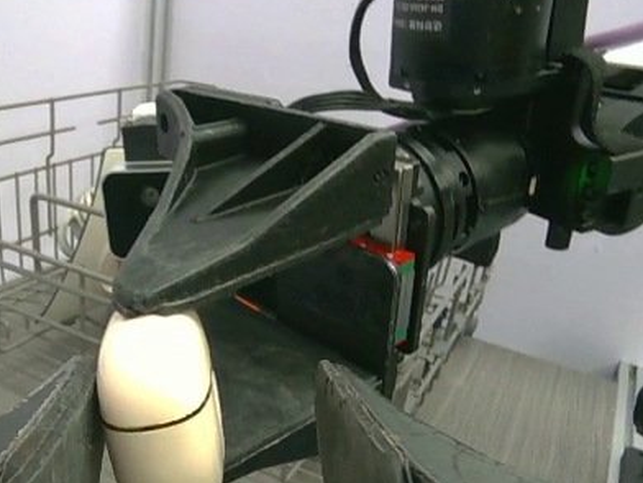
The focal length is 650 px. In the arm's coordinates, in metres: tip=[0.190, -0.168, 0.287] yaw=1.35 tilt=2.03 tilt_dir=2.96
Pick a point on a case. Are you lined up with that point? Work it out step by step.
Case: pixel (163, 416)
Going straight down, the gripper lands at: (211, 374)
Gap right in the image ≈ -0.010 m
Gap up in the image ≈ -0.026 m
Image right, in the arm's axes = (cos(yaw), sin(yaw)) = (cos(1.35), sin(1.35)) = (0.219, 0.976)
Image up, in the arm's axes = (-sin(yaw), cos(yaw)) = (-0.976, 0.219)
Move = gap right * image right + gap up * image up = -0.010 * (0.219, 0.976) + (-0.026) * (-0.976, 0.219) = (0.023, -0.015) m
New position = tip + move = (0.190, -0.168) + (0.023, -0.015) = (0.213, -0.183) m
Length of the move = sqrt(0.023^2 + (-0.015)^2) = 0.027 m
Lined up (within 0.02 m)? 0.027 >= 0.02, so no
